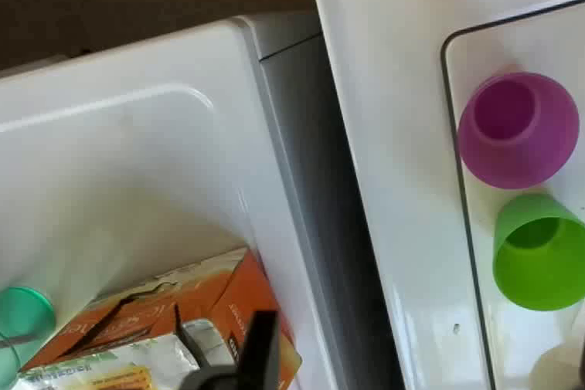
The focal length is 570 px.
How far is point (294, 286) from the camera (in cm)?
53.0
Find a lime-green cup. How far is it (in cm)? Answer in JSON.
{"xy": [548, 268], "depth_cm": 45.2}
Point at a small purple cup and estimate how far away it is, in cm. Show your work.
Location: (538, 157)
Edge pixels: (457, 130), (579, 130)
Size in pixels = 579 - 457 = 122 px
Real size ≈ 8.7 cm
Distance from the camera = focal length · real size / size in pixels = 570 · 8.7 / 122 = 40.6 cm
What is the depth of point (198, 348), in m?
0.417
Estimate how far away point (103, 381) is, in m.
0.427
